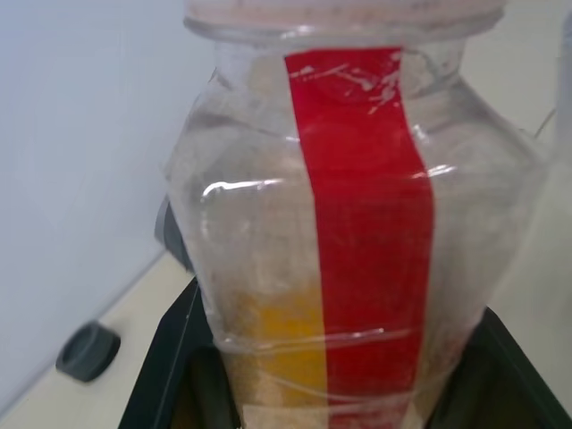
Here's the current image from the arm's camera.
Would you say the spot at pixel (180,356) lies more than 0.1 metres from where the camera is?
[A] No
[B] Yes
[A] No

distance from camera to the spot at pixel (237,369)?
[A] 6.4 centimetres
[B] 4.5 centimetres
[A] 6.4 centimetres

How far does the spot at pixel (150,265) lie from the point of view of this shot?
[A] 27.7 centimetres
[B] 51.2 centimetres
[B] 51.2 centimetres

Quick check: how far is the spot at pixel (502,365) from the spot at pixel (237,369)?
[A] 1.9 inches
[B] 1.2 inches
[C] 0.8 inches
[A] 1.9 inches

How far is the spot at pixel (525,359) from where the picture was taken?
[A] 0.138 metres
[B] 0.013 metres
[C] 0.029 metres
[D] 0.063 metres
[D] 0.063 metres

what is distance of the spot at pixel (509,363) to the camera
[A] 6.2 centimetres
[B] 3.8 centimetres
[A] 6.2 centimetres

